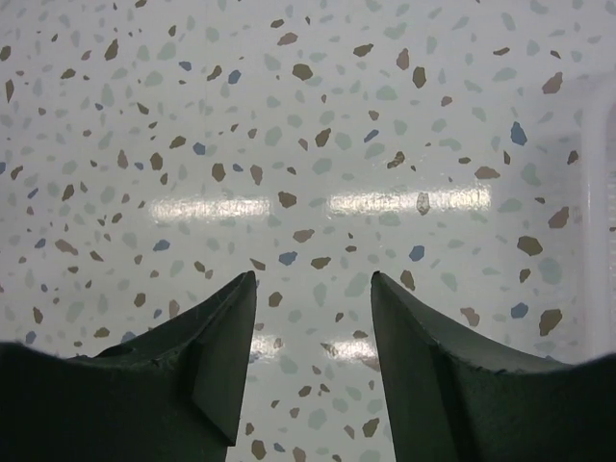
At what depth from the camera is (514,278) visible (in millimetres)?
330

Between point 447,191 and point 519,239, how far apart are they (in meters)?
0.075

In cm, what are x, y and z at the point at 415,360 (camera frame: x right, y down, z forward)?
(2.3, 2.8, 8.6)

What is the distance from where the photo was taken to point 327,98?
367 millimetres

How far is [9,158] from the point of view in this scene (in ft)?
1.406

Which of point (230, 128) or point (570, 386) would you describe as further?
point (230, 128)

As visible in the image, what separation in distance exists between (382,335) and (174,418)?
7.6 centimetres

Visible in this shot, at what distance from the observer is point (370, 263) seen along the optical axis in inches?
13.89

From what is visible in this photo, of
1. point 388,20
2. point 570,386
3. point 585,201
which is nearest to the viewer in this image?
point 570,386

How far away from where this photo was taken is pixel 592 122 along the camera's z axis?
12.80 inches

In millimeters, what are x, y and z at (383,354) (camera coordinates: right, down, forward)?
(22, 39, 125)

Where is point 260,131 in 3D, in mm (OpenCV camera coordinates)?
(-55, -105, 377)

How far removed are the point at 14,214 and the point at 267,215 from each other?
0.298 meters

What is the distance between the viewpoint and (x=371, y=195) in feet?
1.166

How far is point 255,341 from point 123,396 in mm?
329

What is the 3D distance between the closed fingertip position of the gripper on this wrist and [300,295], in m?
0.217

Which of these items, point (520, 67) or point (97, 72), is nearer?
point (520, 67)

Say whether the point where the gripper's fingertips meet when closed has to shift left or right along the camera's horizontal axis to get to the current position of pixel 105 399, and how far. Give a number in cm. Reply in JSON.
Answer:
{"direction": "left", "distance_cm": 2.6}

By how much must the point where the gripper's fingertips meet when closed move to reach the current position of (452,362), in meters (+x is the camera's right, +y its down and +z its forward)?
(0.025, 0.004, -0.084)

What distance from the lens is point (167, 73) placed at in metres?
0.398

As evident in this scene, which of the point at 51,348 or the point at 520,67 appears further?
the point at 51,348

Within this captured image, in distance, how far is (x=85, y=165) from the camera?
0.411 m

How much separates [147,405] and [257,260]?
0.316 meters

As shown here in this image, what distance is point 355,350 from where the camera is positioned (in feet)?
1.152

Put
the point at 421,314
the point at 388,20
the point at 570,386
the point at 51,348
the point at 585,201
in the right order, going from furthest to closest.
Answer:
the point at 51,348 > the point at 388,20 > the point at 585,201 > the point at 421,314 > the point at 570,386

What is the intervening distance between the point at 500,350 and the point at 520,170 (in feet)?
1.007

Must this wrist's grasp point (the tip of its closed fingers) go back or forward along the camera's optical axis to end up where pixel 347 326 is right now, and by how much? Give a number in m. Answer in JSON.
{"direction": "forward", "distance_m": 0.204}
